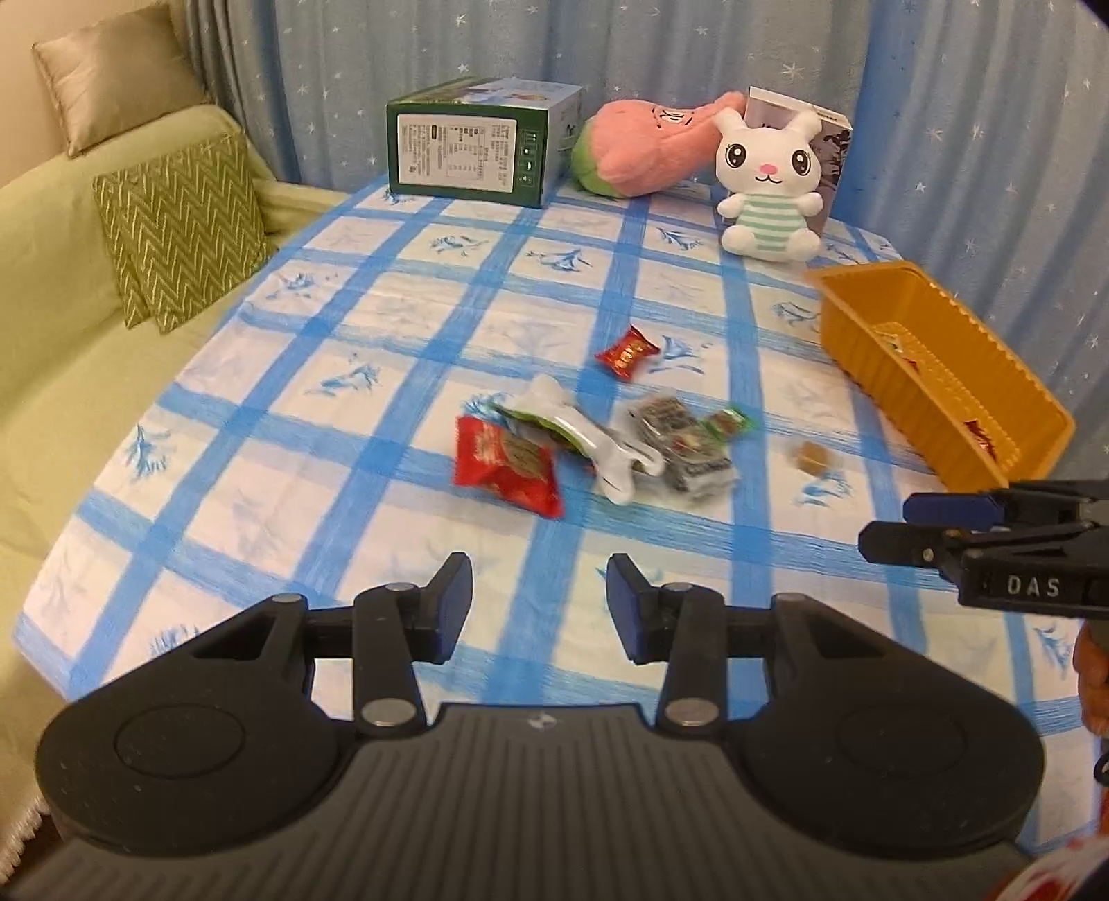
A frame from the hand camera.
To bring the red candy packet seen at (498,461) to the ribbed orange tray seen at (879,308), is the motion to the right or to the left in the image?

right

Is the red candy packet over 0.6 in across? Yes or no?

yes

In this wrist-camera image, is the red candy packet closer to the camera than the ribbed orange tray seen at (879,308) or farther from it?

closer

To get to the red candy packet, what vertical direction in the photo does the pink plush seen at (637,148) need to move in?

down

Is the pink plush seen at (637,148) at a smaller or larger distance from the camera than the red candy packet? Say closer or farther.

farther

